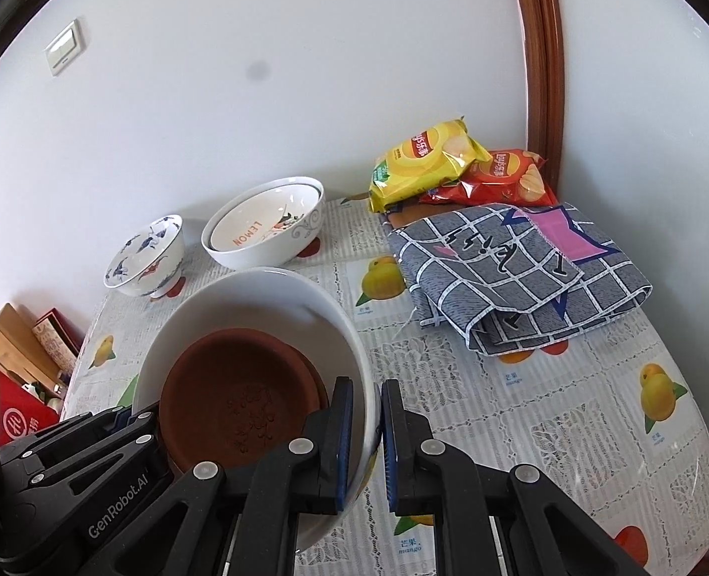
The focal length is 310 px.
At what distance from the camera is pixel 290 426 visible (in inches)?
4.69

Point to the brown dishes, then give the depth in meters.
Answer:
(241,393), 0.128 meters

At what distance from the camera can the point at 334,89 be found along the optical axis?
429 millimetres

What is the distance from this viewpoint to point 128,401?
0.896ft

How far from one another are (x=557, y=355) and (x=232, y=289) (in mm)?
283

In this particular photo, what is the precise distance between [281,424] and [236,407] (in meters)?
0.023

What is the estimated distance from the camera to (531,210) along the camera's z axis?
1.127ft

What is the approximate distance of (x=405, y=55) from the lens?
397 mm

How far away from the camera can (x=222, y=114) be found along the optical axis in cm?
42.2

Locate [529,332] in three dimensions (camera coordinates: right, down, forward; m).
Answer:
(0.162, 0.039, 0.251)

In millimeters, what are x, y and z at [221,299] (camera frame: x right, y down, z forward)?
(-65, 5, 140)

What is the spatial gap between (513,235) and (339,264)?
0.217 m

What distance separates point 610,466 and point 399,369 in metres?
0.223

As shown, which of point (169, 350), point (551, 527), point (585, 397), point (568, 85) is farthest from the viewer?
point (568, 85)

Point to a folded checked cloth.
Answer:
[521, 278]

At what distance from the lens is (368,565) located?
0.527 ft

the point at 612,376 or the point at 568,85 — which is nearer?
the point at 612,376

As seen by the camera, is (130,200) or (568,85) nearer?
(568,85)

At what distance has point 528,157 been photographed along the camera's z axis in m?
0.361
